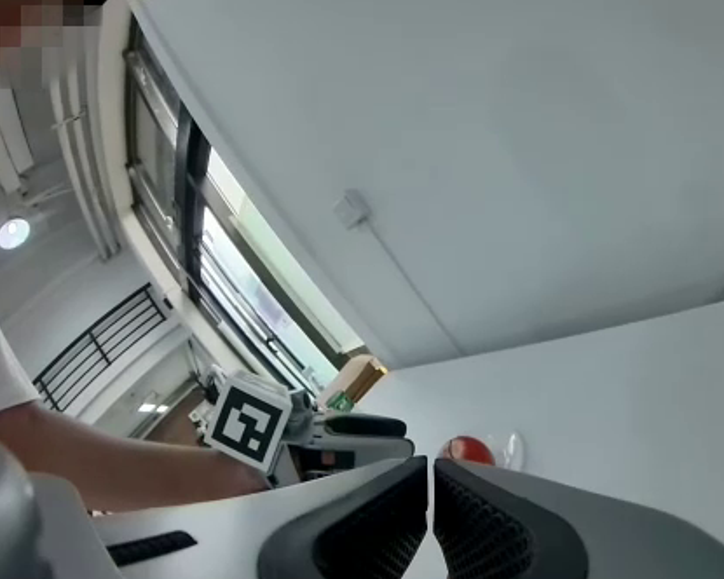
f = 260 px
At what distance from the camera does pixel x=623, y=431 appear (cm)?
19.3cm
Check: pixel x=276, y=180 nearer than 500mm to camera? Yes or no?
No
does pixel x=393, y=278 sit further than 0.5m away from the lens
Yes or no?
Yes
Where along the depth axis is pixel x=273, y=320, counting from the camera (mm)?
2144mm
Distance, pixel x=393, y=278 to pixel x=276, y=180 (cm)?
49.9cm
